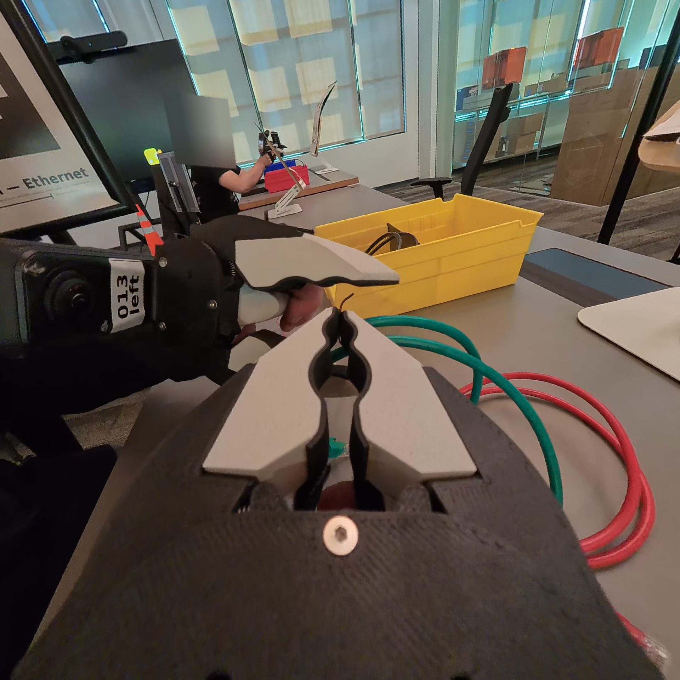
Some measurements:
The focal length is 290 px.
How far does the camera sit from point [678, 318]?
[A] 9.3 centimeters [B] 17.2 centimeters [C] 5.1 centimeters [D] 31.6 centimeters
[D] 31.6 centimeters
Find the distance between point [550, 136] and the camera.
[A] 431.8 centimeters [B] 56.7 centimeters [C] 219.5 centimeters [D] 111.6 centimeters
[A] 431.8 centimeters
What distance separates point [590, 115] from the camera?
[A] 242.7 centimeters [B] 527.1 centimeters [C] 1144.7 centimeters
[A] 242.7 centimeters
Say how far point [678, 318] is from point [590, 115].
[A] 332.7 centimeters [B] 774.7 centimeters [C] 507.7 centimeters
[A] 332.7 centimeters
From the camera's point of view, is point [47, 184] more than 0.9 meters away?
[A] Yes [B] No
[B] No
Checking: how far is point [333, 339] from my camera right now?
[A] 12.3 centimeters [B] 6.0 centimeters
[A] 12.3 centimeters
